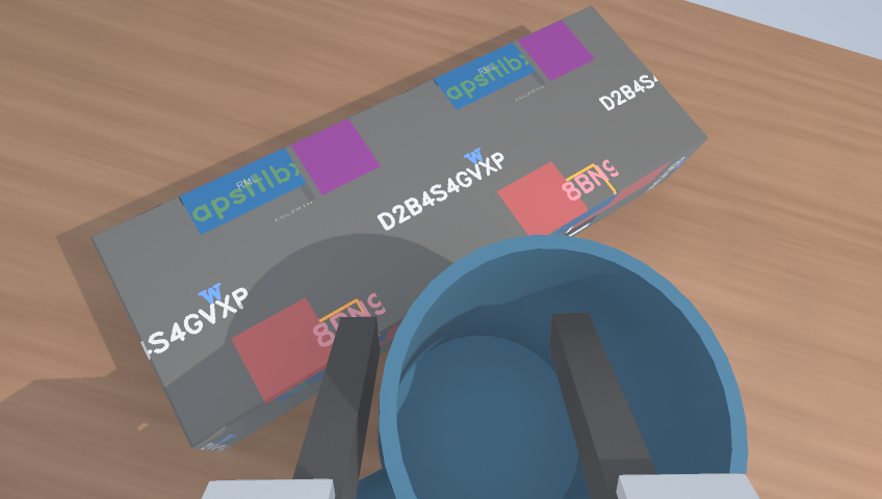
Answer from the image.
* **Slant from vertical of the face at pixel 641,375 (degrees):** 0 deg
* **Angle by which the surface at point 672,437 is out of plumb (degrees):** 0 deg
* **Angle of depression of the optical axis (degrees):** 68 deg
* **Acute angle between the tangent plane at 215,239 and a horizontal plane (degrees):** 0 deg
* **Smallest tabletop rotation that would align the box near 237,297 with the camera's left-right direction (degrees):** 33 deg
